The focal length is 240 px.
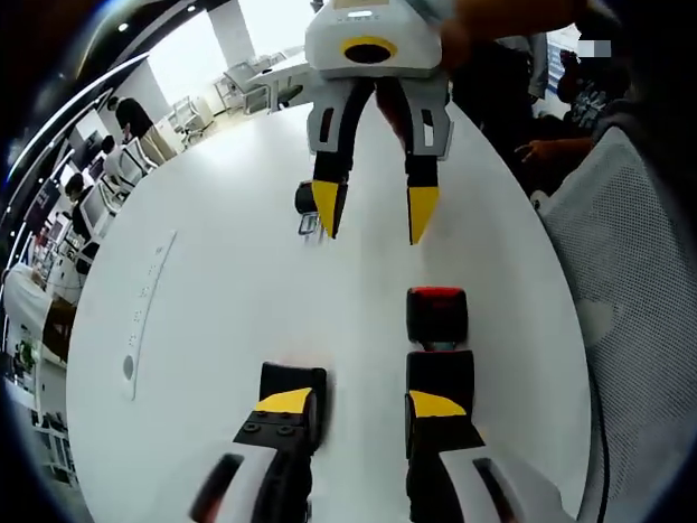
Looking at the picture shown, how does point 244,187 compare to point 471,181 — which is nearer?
point 471,181

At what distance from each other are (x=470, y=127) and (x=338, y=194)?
384 millimetres

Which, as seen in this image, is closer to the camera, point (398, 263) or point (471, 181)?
point (398, 263)

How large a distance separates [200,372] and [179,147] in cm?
388.3

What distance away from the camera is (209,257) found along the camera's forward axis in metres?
0.290

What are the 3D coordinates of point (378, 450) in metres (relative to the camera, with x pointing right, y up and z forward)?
(0.023, -0.152, 0.146)

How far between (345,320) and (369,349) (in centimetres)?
3.6

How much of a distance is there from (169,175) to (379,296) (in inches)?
27.52

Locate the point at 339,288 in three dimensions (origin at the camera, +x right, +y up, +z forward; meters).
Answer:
(-0.009, -0.026, 0.231)

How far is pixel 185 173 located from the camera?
482 millimetres

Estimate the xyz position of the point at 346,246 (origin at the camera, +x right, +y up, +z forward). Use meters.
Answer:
(-0.002, 0.016, 0.256)

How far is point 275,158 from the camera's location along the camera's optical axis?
393mm

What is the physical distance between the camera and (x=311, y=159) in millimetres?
366

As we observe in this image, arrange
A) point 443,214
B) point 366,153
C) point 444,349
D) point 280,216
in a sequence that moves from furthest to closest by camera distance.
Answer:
point 366,153
point 280,216
point 443,214
point 444,349

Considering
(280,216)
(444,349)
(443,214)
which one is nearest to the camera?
(444,349)

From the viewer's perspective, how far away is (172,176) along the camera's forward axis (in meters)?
0.502

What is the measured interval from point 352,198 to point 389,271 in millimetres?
116

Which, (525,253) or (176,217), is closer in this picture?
(525,253)

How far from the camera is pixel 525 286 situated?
196 mm

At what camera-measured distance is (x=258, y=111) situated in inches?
68.45

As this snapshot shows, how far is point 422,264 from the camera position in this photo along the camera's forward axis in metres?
0.229

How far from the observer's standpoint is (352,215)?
0.916ft

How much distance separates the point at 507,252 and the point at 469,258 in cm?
5.0
